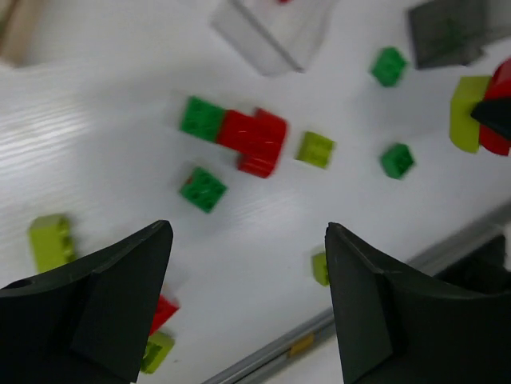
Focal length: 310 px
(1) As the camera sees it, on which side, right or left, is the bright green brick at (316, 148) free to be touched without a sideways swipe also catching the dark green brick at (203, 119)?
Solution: right
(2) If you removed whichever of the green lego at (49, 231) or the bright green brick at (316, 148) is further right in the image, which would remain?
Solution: the green lego
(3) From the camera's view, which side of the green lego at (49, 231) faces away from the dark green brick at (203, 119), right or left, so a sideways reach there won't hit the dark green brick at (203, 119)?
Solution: left
